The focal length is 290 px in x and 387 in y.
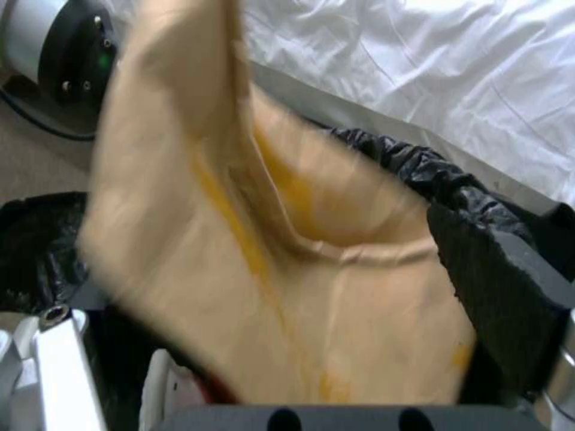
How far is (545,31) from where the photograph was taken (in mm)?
370

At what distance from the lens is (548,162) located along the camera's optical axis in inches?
14.43

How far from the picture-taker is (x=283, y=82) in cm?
50.8

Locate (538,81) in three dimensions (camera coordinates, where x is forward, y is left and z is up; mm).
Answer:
(370, -317, 123)

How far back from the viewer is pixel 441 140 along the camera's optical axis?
0.425 m

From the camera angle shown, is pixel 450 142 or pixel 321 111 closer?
pixel 450 142

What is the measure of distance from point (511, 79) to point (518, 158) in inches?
3.05

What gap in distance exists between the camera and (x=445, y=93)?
409 mm

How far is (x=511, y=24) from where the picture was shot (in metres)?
0.382

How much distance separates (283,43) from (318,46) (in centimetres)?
6.0

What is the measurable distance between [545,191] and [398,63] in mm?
228

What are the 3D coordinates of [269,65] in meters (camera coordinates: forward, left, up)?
(0.502, 0.031, 0.188)

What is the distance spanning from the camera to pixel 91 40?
0.665 feet

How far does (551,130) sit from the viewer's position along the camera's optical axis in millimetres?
364

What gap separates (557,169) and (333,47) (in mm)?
324

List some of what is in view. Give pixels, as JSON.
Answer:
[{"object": "brown paper", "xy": [299, 269]}]

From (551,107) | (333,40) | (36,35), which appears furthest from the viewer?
(333,40)

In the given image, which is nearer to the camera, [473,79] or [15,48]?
[15,48]
